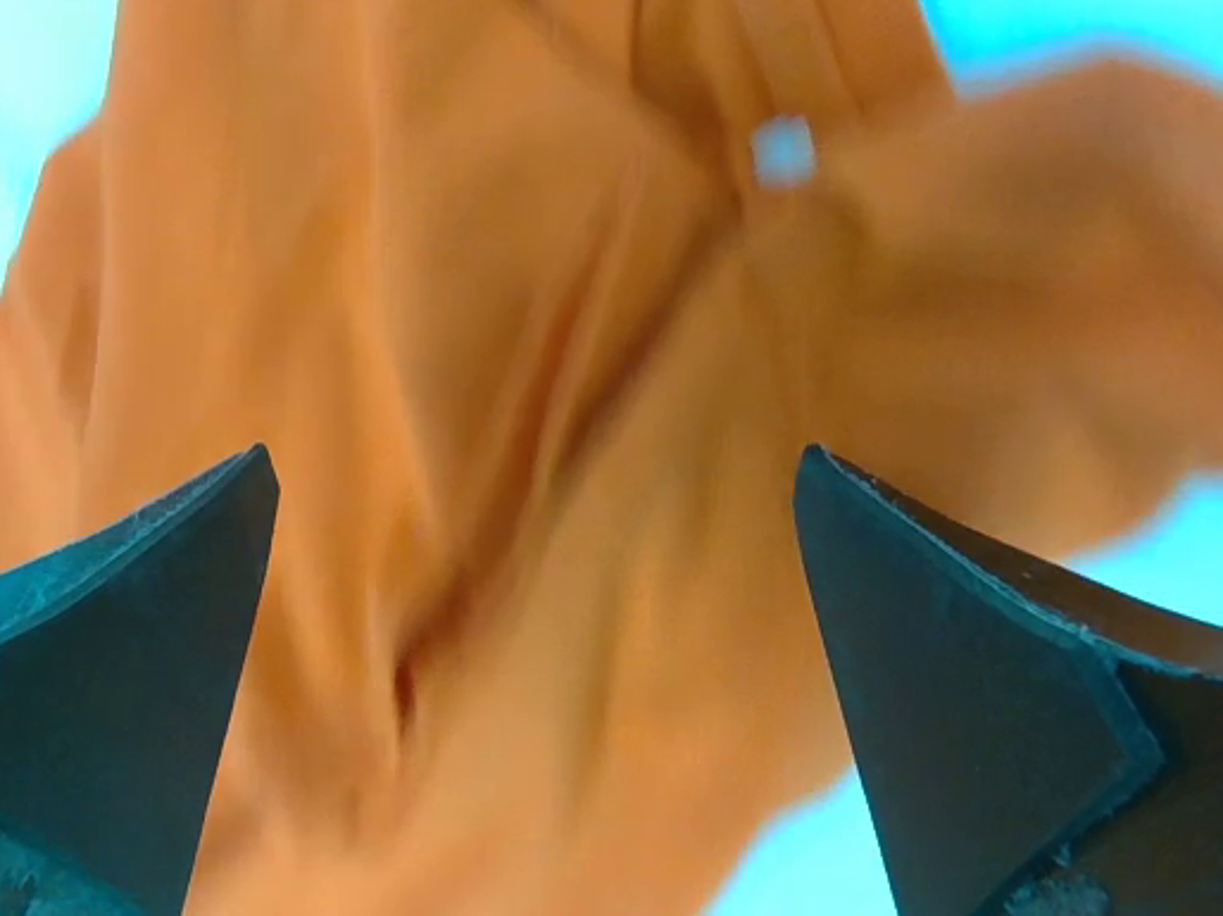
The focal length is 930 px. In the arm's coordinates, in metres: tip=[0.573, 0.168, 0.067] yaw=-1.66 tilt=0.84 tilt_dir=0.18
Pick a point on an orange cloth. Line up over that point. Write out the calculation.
Orange cloth: pixel (408, 212)
Going straight down, the gripper lands at: (572, 449)
Error right in the picture ≈ -0.029 m
Error up in the picture ≈ 0.045 m
Picture right, in the arm's axes = (cos(yaw), sin(yaw)) = (cos(-1.66), sin(-1.66)) = (-0.089, -0.996)
Picture up, in the arm's axes = (-sin(yaw), cos(yaw)) = (0.996, -0.089)
Move = error right × picture right + error up × picture up = -0.029 × (-0.089, -0.996) + 0.045 × (0.996, -0.089) = (0.047, 0.025) m
New position = tip + move = (0.573, 0.168) + (0.047, 0.025) = (0.620, 0.193) m
Distance to move = √(0.047² + 0.025²) = 0.053 m
Lined up to begin with (within 0.02 m)? 0.053 ≥ 0.02, so no
